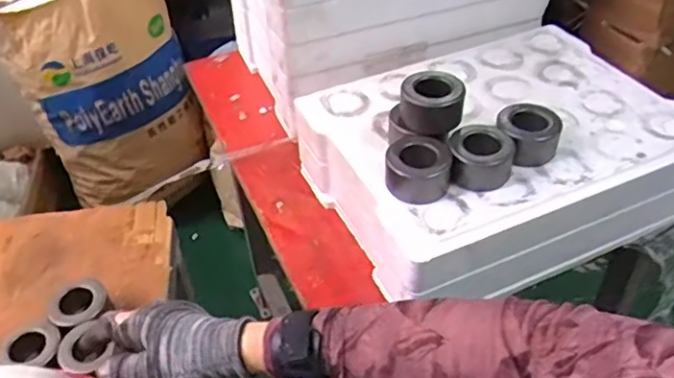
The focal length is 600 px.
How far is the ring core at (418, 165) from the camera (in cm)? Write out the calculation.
Edge pixels: (418, 135), (418, 204)
Real span: about 6.6 cm
Span in the image = 204 - 135 = 69 px
Distance from the camera = focal length * real span / span in the image = 600 * 6.6 / 69 = 57.4 cm
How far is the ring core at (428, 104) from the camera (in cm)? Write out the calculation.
Edge pixels: (399, 104), (463, 103)
Real span: about 6.4 cm
Span in the image = sqrt((463 - 399)^2 + (104 - 103)^2) = 64 px
Distance from the camera = focal length * real span / span in the image = 600 * 6.4 / 64 = 60.0 cm
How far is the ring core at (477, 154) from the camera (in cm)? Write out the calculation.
Edge pixels: (448, 145), (515, 145)
Real span: about 6.5 cm
Span in the image = 515 - 448 = 67 px
Distance from the camera = focal length * real span / span in the image = 600 * 6.5 / 67 = 58.2 cm
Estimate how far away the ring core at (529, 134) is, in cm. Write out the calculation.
Edge pixels: (496, 125), (562, 126)
Real span: about 6.7 cm
Span in the image = sqrt((562 - 496)^2 + (126 - 125)^2) = 66 px
Distance from the camera = focal length * real span / span in the image = 600 * 6.7 / 66 = 60.9 cm
